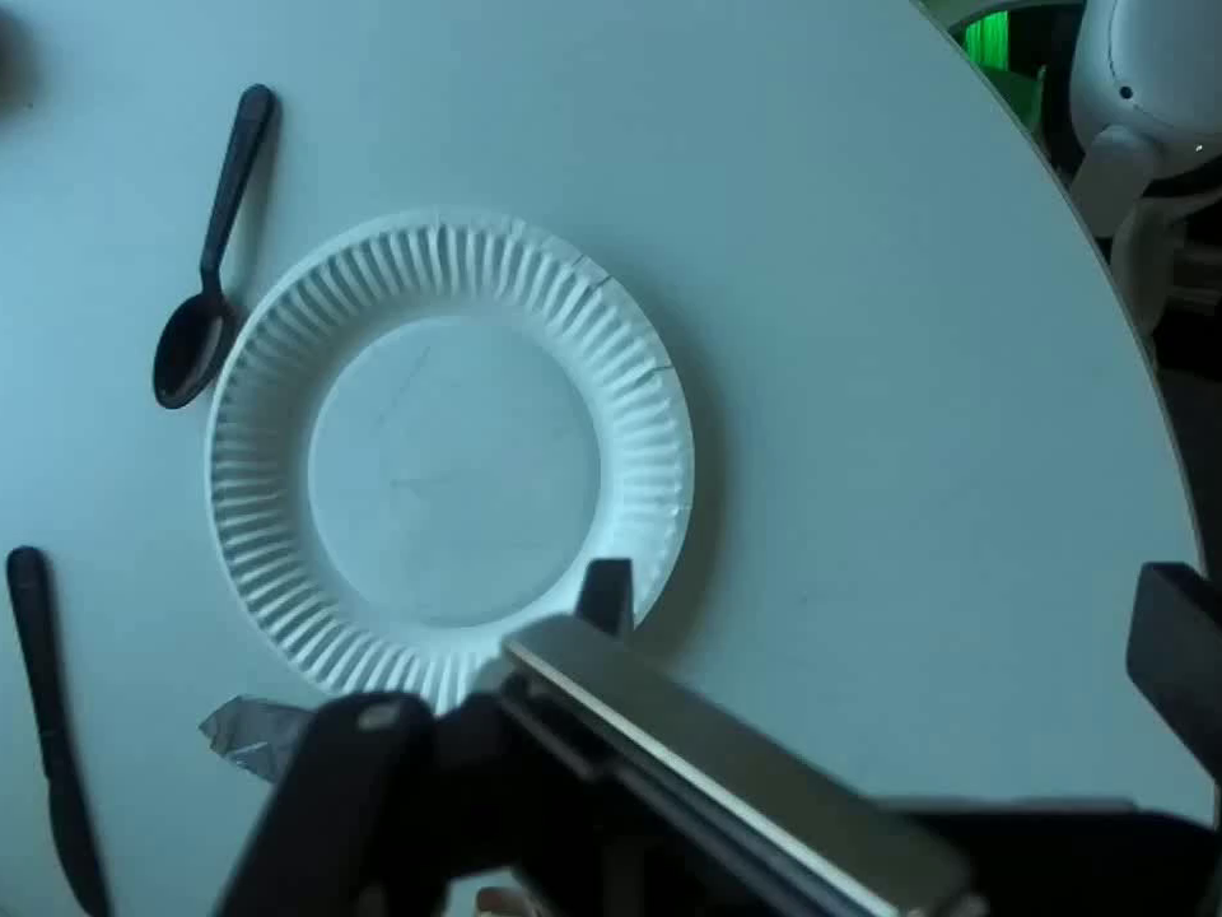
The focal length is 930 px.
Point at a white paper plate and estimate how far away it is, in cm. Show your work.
Location: (453, 441)
Edge pixels: (220, 552), (663, 347)
Apparent size = sqrt((663 - 220)^2 + (552 - 347)^2) = 488 px
Real size ≈ 22.5 cm
Distance = focal length * real size / apparent size = 930 * 22.5 / 488 = 42.9 cm
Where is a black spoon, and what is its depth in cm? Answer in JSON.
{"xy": [199, 333], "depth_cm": 44.2}
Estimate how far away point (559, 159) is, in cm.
42.2
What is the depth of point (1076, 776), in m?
0.380
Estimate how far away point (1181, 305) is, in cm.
57.8
